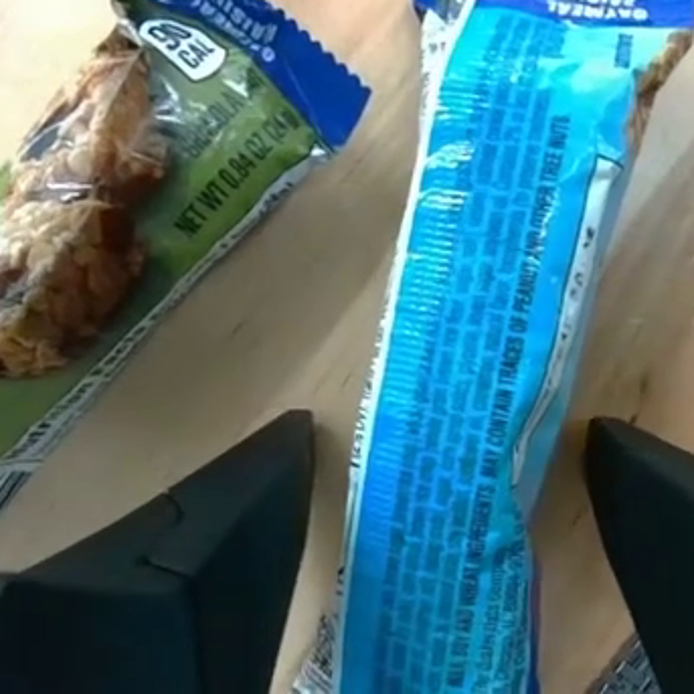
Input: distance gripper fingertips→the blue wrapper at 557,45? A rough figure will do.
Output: 0.06 m
